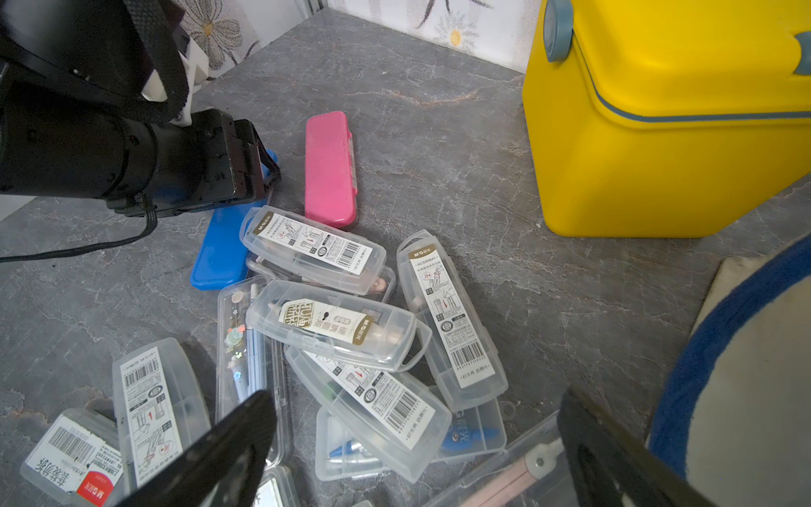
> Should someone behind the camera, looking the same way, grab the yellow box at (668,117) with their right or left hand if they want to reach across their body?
left
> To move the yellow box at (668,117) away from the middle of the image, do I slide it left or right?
right
